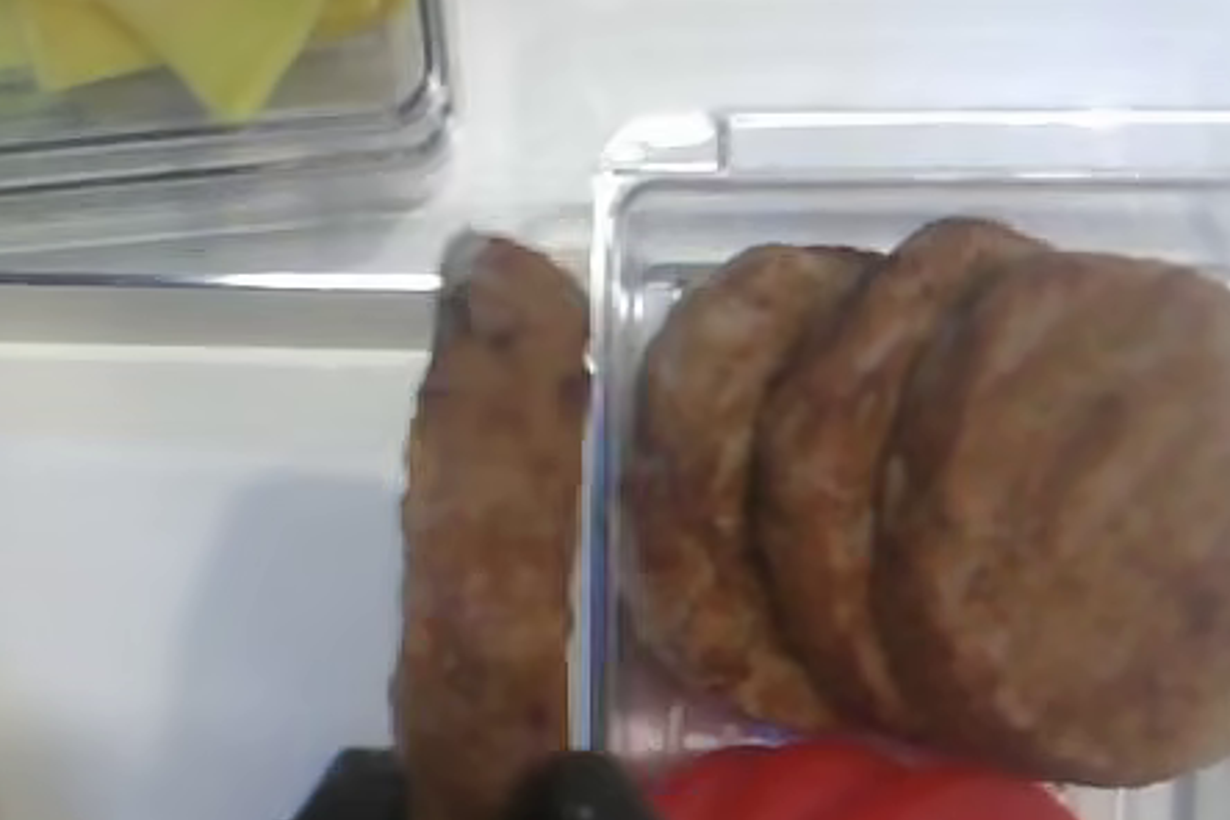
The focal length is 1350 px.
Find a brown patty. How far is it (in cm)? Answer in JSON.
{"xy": [1101, 477], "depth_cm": 22.2}
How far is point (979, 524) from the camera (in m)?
0.20
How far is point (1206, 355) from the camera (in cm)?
22.6
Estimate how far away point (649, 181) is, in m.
0.27
